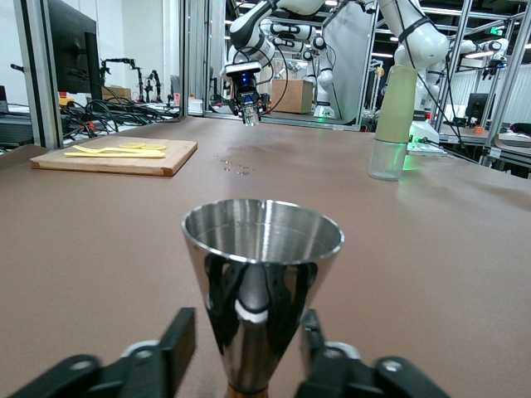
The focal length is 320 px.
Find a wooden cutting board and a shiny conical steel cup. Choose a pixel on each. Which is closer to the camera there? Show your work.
Wooden cutting board: pixel (177, 152), depth ≈ 70.2 cm
Shiny conical steel cup: pixel (277, 254), depth ≈ 11.1 cm
Compare the depths: 11.1 < 70.2
Closer to the camera: shiny conical steel cup
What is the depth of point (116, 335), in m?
0.204
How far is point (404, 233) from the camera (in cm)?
41.2
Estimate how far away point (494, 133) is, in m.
1.803
